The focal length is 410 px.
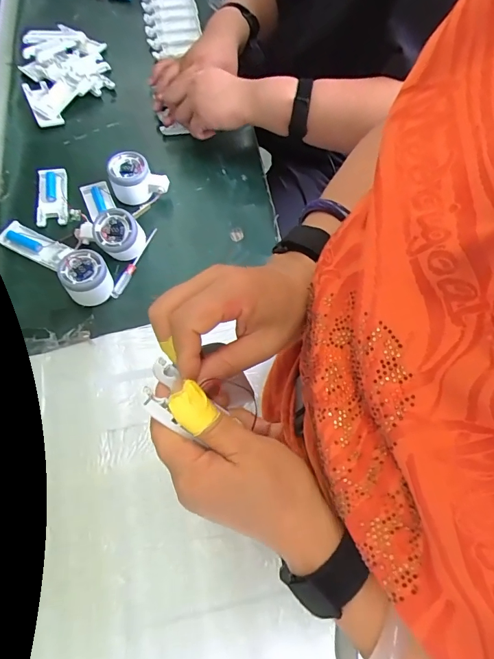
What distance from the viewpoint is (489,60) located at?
0.615 feet

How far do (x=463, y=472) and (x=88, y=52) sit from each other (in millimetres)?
860

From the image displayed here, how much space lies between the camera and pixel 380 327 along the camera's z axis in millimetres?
200

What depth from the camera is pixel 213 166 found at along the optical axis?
2.129 feet

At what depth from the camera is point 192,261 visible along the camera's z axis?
0.585m

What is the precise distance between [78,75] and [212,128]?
274mm

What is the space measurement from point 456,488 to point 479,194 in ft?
0.401

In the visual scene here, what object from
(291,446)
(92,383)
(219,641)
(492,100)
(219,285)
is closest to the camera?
(492,100)

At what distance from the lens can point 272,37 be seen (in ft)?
2.396

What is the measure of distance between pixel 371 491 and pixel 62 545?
1.179 feet

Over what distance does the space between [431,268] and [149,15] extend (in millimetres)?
860

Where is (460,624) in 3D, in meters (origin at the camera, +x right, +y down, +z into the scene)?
(0.082, 0.113, 0.157)

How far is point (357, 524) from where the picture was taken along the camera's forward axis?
195 millimetres

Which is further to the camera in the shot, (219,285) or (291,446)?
(291,446)

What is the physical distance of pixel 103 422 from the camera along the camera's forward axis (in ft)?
1.543

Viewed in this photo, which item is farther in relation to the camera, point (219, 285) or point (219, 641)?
point (219, 641)

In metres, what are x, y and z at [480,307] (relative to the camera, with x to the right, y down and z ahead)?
(0.099, -0.009, 0.172)

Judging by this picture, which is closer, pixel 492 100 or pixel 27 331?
pixel 492 100

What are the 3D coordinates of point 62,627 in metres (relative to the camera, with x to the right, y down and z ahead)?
(-0.176, 0.284, 0.389)

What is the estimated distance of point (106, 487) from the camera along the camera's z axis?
44.4 centimetres

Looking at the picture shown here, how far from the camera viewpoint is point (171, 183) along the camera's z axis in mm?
628

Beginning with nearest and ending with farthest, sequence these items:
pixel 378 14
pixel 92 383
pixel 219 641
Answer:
pixel 219 641 → pixel 92 383 → pixel 378 14

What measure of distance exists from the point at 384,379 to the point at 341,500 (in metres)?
0.066
